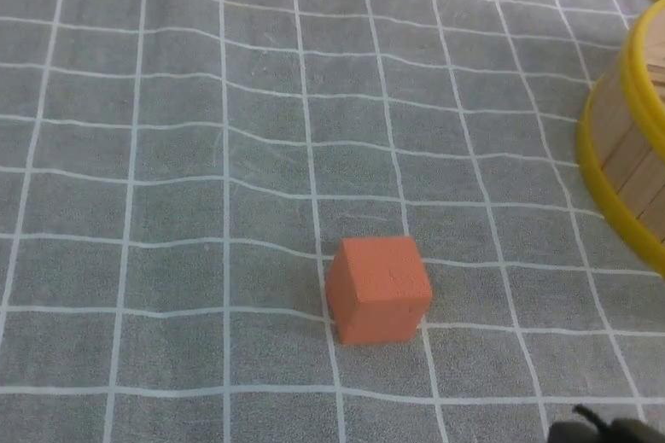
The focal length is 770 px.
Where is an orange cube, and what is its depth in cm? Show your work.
Pixel: (378, 282)
Endpoints: (326, 292), (431, 288)
Size in the image = sqrt((431 - 326)**2 + (292 - 288)**2) = 105 px
Physical size ~ 4.9 cm
Distance = focal length * physical size / size in the image = 770 * 4.9 / 105 = 35.9 cm
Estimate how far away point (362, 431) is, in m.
0.325
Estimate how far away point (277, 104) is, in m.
0.437
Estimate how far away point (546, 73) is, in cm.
49.8
